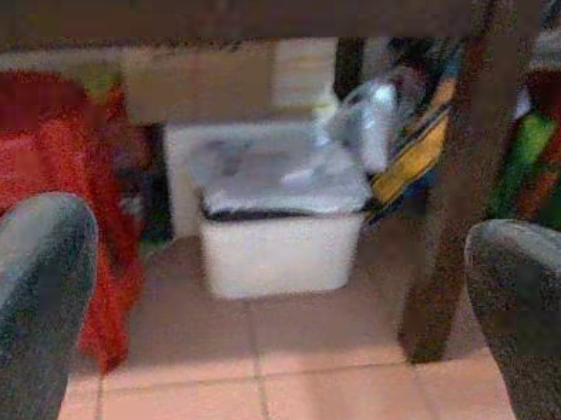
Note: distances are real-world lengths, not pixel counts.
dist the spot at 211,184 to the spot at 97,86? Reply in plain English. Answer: In the real scene, the spot at 211,184 and the spot at 97,86 are separated by 347 mm, point to point.
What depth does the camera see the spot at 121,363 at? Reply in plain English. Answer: The camera is separated from the spot at 121,363 by 1093 mm.
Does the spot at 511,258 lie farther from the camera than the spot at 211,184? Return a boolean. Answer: False
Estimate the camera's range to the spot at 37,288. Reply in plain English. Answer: The picture puts the spot at 37,288 at a depth of 73 mm.
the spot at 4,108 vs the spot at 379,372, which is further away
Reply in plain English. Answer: From the camera's viewpoint, the farther of the spot at 4,108 and the spot at 379,372 is the spot at 379,372.
